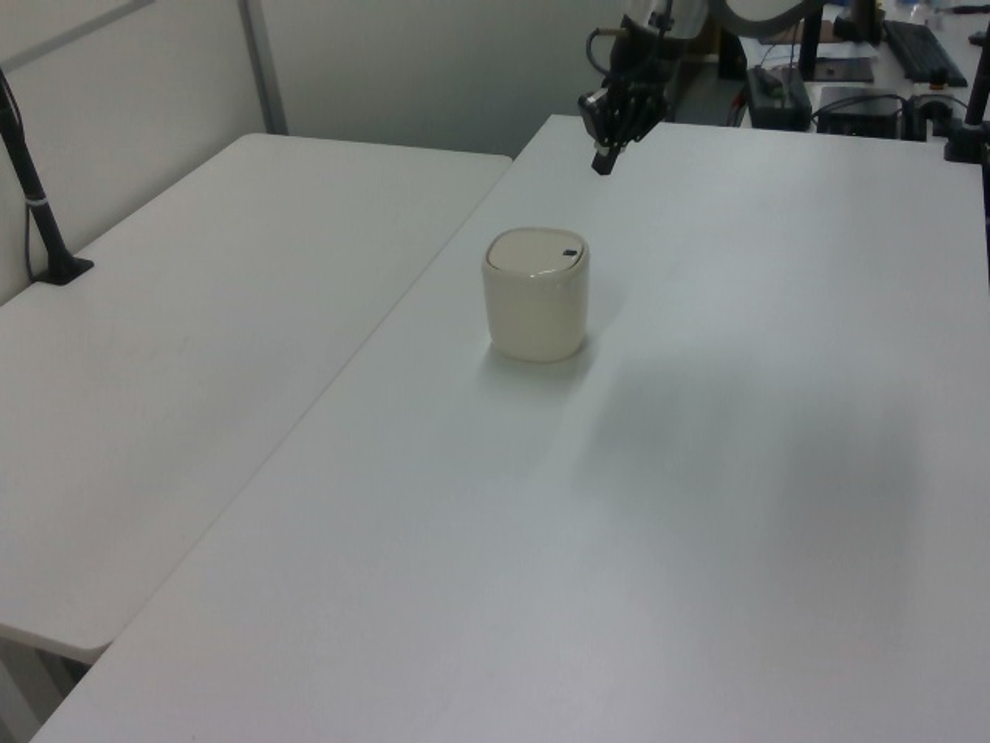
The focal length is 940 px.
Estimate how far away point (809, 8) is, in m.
0.83
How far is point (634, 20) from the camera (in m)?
0.96
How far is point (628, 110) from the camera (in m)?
1.04
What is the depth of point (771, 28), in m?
0.84
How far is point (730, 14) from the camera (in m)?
0.84
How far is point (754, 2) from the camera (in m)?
0.82
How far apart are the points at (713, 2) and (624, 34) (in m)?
0.15
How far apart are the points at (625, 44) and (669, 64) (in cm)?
5.0
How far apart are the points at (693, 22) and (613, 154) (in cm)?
17.7
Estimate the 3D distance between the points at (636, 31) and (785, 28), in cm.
19.3
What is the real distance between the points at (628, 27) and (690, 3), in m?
0.07
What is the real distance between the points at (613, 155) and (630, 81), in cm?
9.7
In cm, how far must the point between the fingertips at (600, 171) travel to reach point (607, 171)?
1.2
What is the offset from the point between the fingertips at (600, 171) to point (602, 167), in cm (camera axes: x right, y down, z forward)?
0.0, -0.1, -1.3
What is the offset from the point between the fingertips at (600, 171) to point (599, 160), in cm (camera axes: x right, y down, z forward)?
-0.4, -0.8, -2.1
